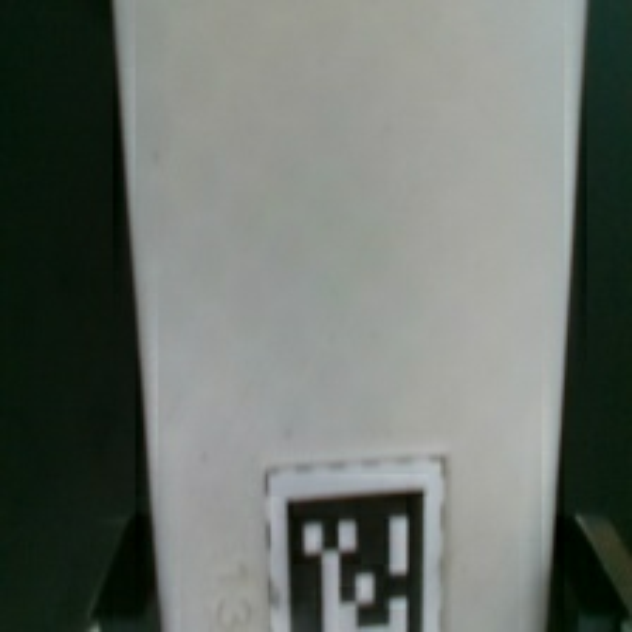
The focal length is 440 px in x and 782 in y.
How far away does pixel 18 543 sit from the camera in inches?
8.75

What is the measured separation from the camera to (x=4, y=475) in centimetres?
21.7

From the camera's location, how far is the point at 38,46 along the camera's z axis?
0.658ft

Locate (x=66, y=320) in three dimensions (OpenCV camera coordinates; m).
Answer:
(-0.121, 0.003, 0.214)

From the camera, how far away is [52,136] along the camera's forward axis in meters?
0.205

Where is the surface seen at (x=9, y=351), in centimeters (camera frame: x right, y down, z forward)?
(-14.7, 1.1, 21.2)

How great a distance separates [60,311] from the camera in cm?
21.3

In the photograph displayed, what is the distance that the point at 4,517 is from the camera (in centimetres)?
21.9

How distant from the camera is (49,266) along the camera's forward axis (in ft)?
0.691

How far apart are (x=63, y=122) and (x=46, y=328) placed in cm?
5.5

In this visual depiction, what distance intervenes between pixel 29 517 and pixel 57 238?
81 millimetres

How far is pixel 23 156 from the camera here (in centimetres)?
20.5

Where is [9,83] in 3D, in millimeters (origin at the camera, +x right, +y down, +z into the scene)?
(-140, -58, 201)

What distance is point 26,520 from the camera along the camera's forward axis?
0.222 metres
